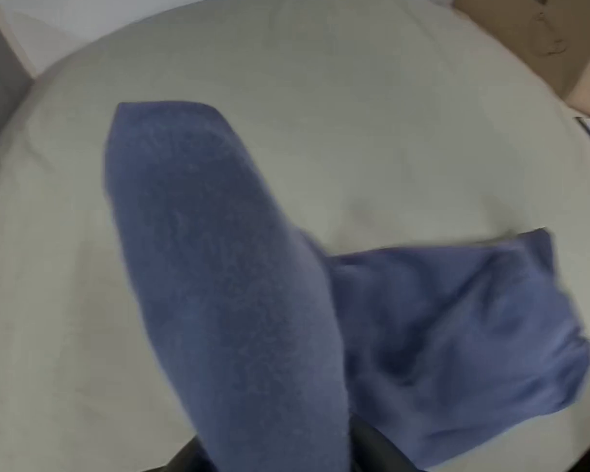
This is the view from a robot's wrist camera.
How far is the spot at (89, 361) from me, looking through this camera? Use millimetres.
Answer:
Close to 185 mm.
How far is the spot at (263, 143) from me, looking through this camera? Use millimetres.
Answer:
Close to 290 mm.
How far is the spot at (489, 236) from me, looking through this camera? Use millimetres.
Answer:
Close to 240 mm.
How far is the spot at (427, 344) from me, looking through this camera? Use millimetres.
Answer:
Close to 164 mm.
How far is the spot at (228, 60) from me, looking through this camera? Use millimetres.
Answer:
Close to 388 mm.
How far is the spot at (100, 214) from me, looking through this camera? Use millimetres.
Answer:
Close to 255 mm.
